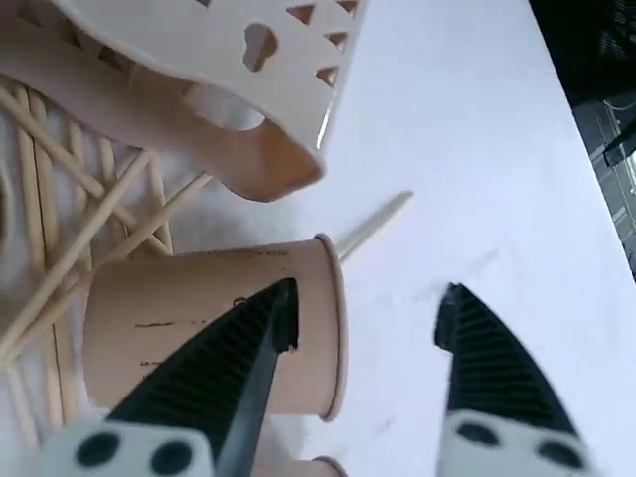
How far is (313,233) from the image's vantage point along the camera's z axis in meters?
0.252

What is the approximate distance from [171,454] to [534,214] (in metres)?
0.320

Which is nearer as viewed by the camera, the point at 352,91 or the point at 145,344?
the point at 145,344

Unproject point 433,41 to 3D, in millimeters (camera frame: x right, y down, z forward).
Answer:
(80, -126, 299)

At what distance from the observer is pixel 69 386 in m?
0.197

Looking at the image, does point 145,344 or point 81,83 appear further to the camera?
point 81,83

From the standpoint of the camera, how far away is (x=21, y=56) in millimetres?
188

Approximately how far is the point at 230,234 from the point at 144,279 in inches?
2.73

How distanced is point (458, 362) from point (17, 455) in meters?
0.191

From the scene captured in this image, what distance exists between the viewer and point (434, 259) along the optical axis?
28.8cm

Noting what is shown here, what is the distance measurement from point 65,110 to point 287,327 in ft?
0.499

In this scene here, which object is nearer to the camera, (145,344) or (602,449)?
(145,344)

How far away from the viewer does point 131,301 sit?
162 millimetres

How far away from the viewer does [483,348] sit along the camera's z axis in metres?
0.099

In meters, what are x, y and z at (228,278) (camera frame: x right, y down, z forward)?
(-0.031, 0.017, 0.163)

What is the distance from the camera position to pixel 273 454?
0.772ft

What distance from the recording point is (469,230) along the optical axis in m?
0.301
